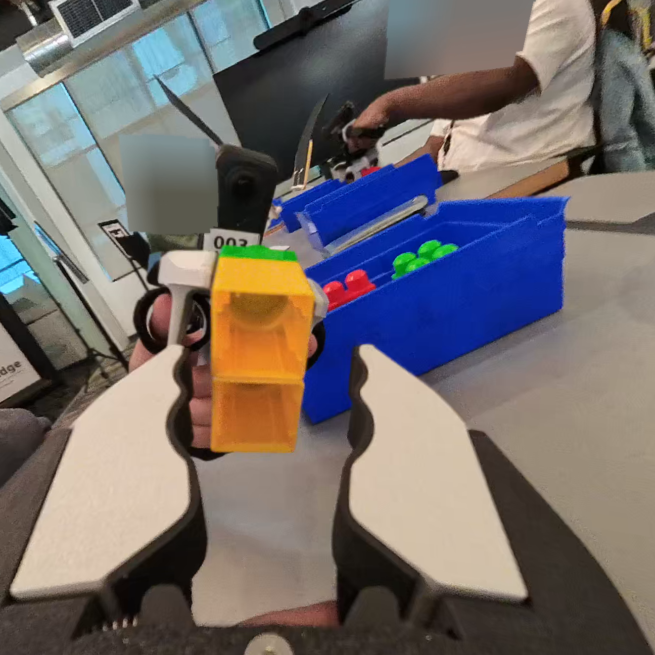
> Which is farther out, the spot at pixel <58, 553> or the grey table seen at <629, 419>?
grey table seen at <629, 419>
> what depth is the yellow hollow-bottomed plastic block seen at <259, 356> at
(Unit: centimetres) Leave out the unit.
14.0
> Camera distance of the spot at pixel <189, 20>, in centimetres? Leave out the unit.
431.4
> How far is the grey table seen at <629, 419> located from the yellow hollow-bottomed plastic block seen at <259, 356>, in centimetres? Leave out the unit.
25.7
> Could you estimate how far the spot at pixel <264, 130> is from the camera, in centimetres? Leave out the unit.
368.9
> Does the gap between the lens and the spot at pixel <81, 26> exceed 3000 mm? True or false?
true
